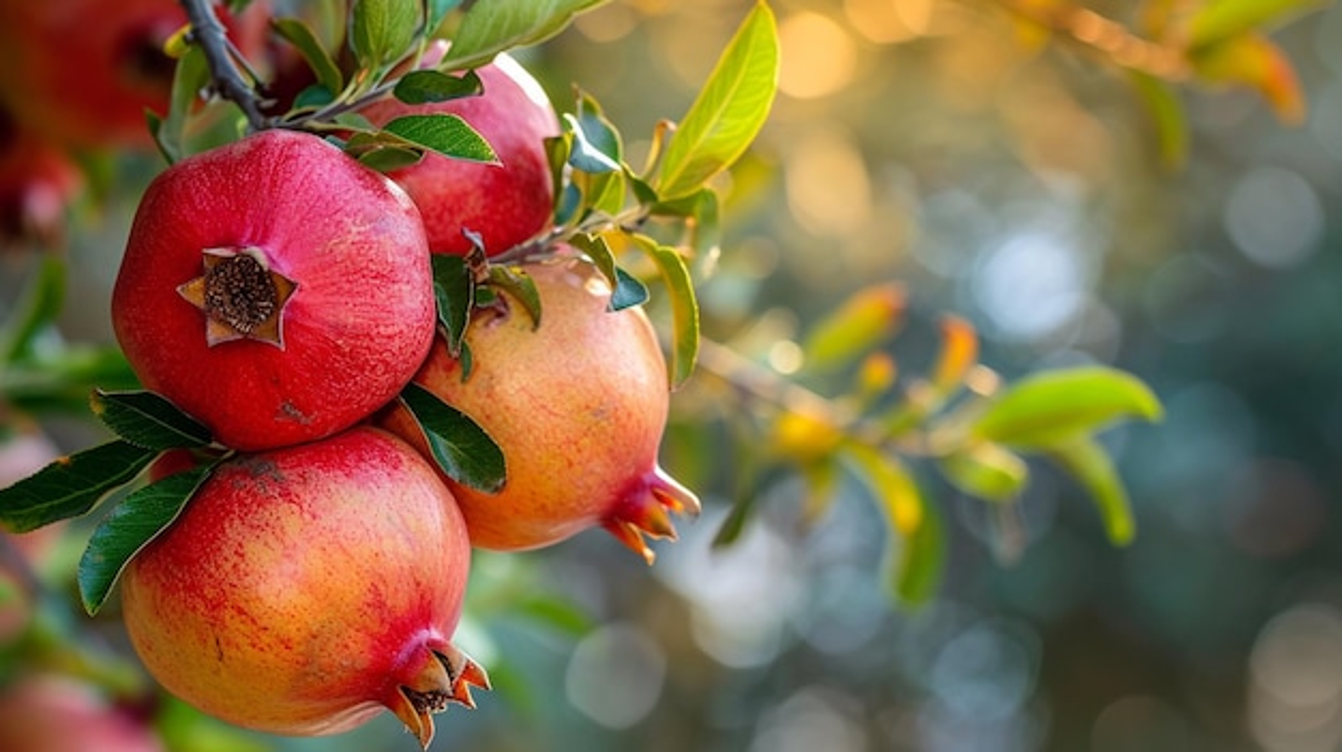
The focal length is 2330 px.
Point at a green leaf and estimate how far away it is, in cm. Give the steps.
Pixel: (1064, 405)
Edge pixels: (974, 425), (1150, 390)
Span in the image = sqrt((1150 - 974)^2 + (425 - 390)^2) = 179 px
Real span: about 7.1 cm
Distance from the camera = focal length * real span / span in the image = 2330 * 7.1 / 179 = 92.4 cm
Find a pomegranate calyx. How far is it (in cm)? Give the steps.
Pixel: (241, 296)
Edge pixels: (204, 271), (281, 326)
Span in the image = sqrt((281 - 204)^2 + (326 - 271)^2) = 95 px
Real span: about 2.5 cm
Distance from the camera = focal length * real span / span in the image = 2330 * 2.5 / 95 = 61.3 cm
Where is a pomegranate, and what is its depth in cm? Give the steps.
Pixel: (275, 290)
Edge pixels: (116, 281), (434, 303)
Span in the image = sqrt((434 - 116)^2 + (303 - 281)^2) = 319 px
Real span: about 8.6 cm
Distance from the camera = focal length * real span / span in the image = 2330 * 8.6 / 319 = 62.8 cm
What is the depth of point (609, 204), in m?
0.69
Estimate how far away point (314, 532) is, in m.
0.63
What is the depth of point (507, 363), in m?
0.66
